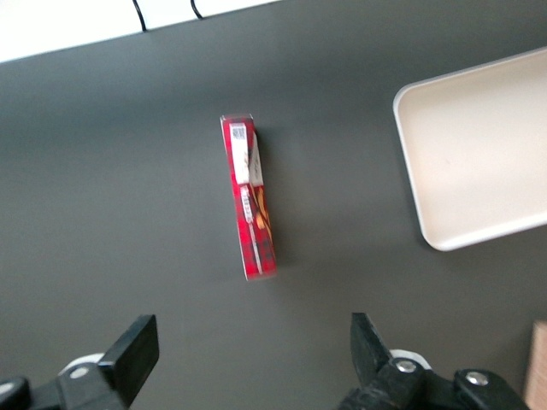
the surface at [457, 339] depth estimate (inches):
22
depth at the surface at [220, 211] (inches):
21
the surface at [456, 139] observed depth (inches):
21
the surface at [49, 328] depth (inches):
21
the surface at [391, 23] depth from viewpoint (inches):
20
